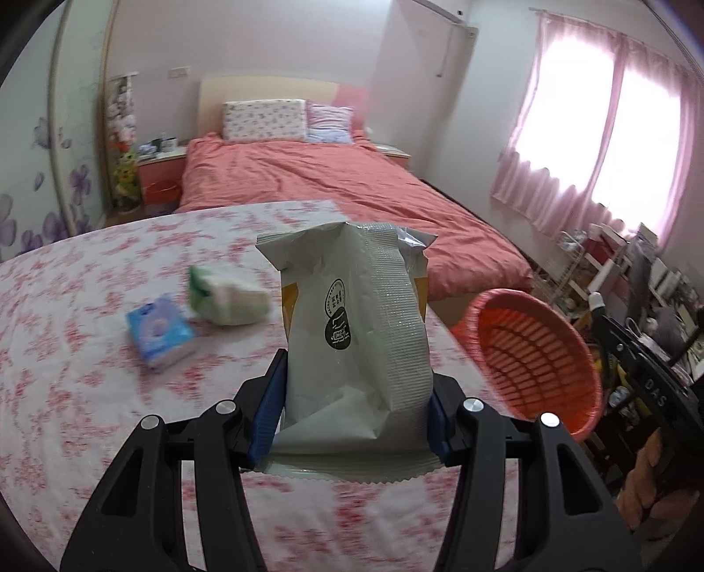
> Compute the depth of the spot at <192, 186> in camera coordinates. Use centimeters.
about 112.0 cm
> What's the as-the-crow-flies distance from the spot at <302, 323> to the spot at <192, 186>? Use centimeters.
about 136.6 cm
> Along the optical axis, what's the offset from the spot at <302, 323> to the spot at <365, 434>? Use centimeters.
about -3.4 cm
